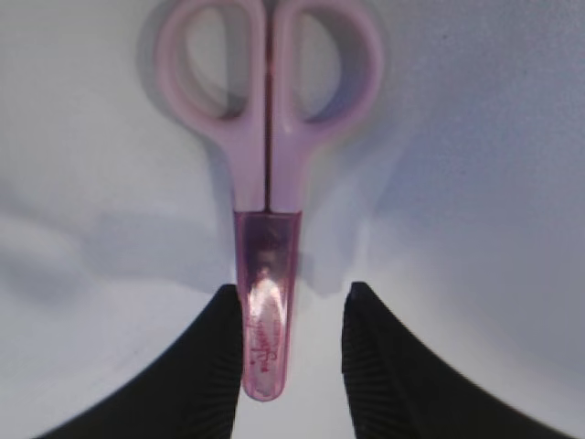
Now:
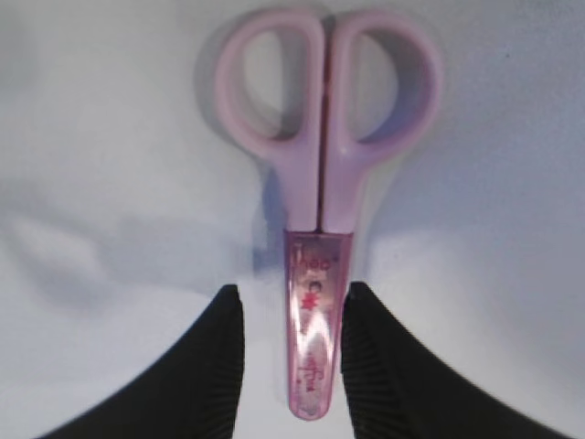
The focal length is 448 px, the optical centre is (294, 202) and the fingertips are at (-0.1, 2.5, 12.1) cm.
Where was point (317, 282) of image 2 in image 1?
[267, 263]
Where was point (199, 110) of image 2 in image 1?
[144, 90]
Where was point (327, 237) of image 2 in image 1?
[276, 217]
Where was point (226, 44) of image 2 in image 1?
[166, 22]
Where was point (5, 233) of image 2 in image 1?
out of view
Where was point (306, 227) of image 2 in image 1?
[255, 207]
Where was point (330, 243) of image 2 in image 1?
[279, 223]
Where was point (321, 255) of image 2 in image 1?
[270, 235]
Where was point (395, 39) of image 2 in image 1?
[335, 19]
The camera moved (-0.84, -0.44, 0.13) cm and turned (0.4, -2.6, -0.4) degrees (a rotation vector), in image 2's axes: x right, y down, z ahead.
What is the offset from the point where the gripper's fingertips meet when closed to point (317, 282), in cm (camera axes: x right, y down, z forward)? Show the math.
Match in image 1: (267, 263)
Lens distortion: small
Corrected for the turn = (267, 263) rotated by (-0.4, 2.6, 0.4) degrees = (287, 266)
Parallax in x = 287 − 317 = -30 px
Pixels from centre = 287 − 294 = -7 px
Depth = (focal length × move right − pixels from centre × move ahead) ÷ parallax = (448 × (-0.84) − (-7) × 0.13) ÷ (-30) = (-376.32 − (-0.91)) ÷ (-30) = -375.41 ÷ (-30) = 12.5 cm
Right of the camera = (x − centre x) × depth ÷ focal length = (317 − 294) × 12.5 ÷ 448 = 0.6 cm
Down from the camera = (y − centre y) × depth ÷ focal length = (282 − 202) × 12.5 ÷ 448 = 2.2 cm
From the fingertips = (right, down, depth) − fingertips = (0.6, 2.2, 12.5) − (-0.1, 2.5, 12.1) = (0.7, -0.3, 0.4) cm
Between the fingers? yes
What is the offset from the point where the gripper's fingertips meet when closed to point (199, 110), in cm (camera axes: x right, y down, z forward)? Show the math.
Match in image 1: (144, 90)
Lens distortion: small
Corrected for the turn = (144, 90) rotated by (-0.4, 2.6, 0.4) degrees = (167, 94)
Parallax in x = 167 − 199 = -32 px
Pixels from centre = 167 − 294 = -127 px
Depth = (focal length × move right − pixels from centre × move ahead) ÷ parallax = (448 × (-0.84) − (-127) × 0.13) ÷ (-32) = (-376.32 − (-16.51)) ÷ (-32) = -359.81 ÷ (-32) = 11.2 cm
Right of the camera = (x − centre x) × depth ÷ focal length = (199 − 294) × 11.2 ÷ 448 = -2.4 cm
Down from the camera = (y − centre y) × depth ÷ focal length = (110 − 202) × 11.2 ÷ 448 = -2.3 cm
From the fingertips = (right, down, depth) − fingertips = (-2.4, -2.3, 11.2) − (-0.1, 2.5, 12.1) = (-2.3, -4.8, -0.9) cm
Between the fingers? no
